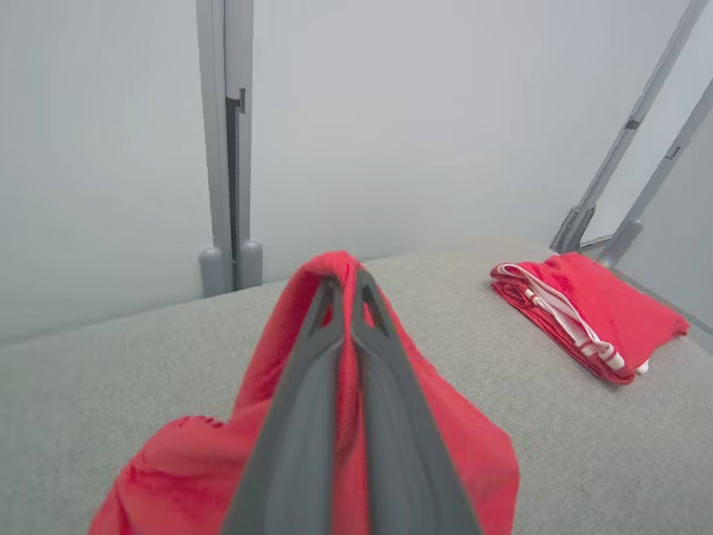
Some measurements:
Give the depth of the surface at (x=33, y=122) relative to the camera. Give it in cm. Tell me briefly.
Depth: 41.0 centimetres.
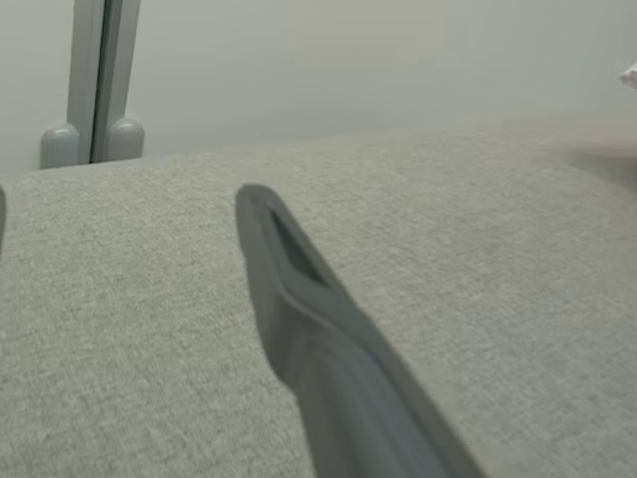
Give the depth of the surface at (x=391, y=62) relative to the camera. Give it in cm. Tell me briefly.
Depth: 78.0 centimetres.
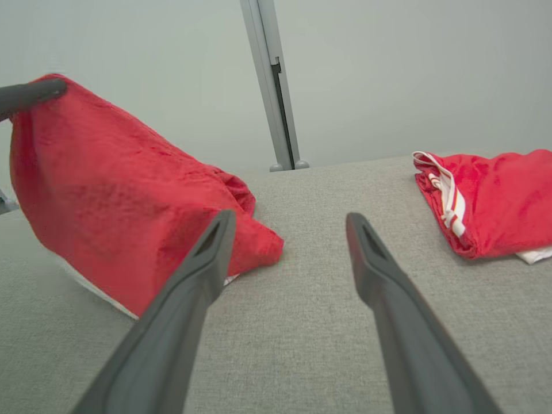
Give the depth of the garment located at (x=117, y=195) relative to the camera. Give it in cm. Tell me briefly.
Depth: 21.5 centimetres.
